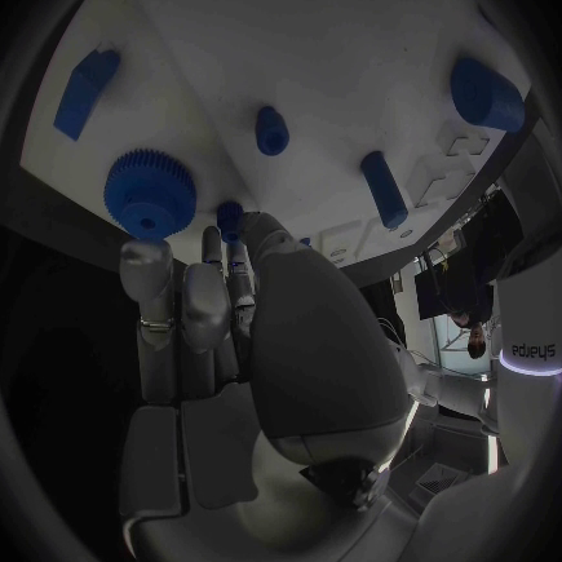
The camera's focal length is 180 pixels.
Looking at this photo, what's the depth of the blue gear located at (151, 191)?
a. 7.6 centimetres
b. 0.8 centimetres
c. 3.6 centimetres
d. 1.7 centimetres
a. 7.6 centimetres
Checking: how far is the blue gear located at (151, 191) from pixel (154, 173)?
0.9 centimetres
Work out how much farther pixel (176, 229) lies from the camera than pixel (167, 218) does.
2.1 centimetres
For this image, determine the depth of pixel (181, 144).
a. 7.3 centimetres
b. 3.8 centimetres
a. 7.3 centimetres
What is the direct line distance between pixel (218, 224) and pixel (181, 144)?
a. 3.5 centimetres
b. 2.0 centimetres
c. 10.7 centimetres
d. 6.1 centimetres
d. 6.1 centimetres
What's the camera's distance to pixel (218, 224)?
a. 5.9 centimetres
b. 12.9 centimetres
b. 12.9 centimetres
camera distance: pixel (154, 182) less than pixel (407, 309)?
a. No
b. Yes
b. Yes
Depth to pixel (154, 173), please.
a. 13.2 centimetres
b. 3.8 centimetres
c. 7.1 centimetres
c. 7.1 centimetres
